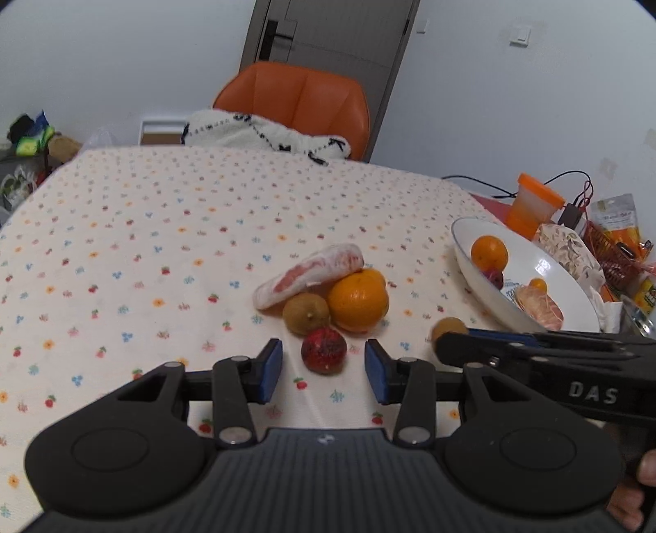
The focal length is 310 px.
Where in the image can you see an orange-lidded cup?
(531, 205)

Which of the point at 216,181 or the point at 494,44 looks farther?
the point at 494,44

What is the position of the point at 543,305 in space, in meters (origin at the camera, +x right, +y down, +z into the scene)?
(0.221, 0.032, 0.251)

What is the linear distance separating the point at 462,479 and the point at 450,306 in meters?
0.222

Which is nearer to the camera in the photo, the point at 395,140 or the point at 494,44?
the point at 494,44

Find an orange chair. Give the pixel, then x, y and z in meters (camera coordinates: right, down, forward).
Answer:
[295,99], at (-0.094, -0.544, 0.837)

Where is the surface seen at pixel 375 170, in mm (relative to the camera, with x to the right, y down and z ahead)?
(89, -185, 520)

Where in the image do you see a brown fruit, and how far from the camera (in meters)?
(306, 314), 0.174 meters

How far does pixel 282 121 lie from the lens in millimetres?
857

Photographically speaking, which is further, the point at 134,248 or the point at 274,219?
the point at 274,219

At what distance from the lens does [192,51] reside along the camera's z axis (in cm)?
112.4

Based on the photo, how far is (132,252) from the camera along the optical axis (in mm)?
203

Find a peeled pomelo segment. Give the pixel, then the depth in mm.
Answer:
(310, 273), 180 mm

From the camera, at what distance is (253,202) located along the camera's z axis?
1.019 ft

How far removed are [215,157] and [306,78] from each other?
63.1 centimetres

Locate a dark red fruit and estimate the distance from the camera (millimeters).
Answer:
(324,351), 160 millimeters

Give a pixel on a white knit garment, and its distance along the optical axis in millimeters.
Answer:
(263, 133), 754 millimeters

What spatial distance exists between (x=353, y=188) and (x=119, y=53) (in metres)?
1.566

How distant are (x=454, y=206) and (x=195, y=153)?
42.6 centimetres

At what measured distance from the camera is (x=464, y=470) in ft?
0.149

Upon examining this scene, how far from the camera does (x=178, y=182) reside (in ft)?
1.017

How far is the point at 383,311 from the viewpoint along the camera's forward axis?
19.0cm

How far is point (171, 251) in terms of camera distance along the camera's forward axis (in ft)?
0.708
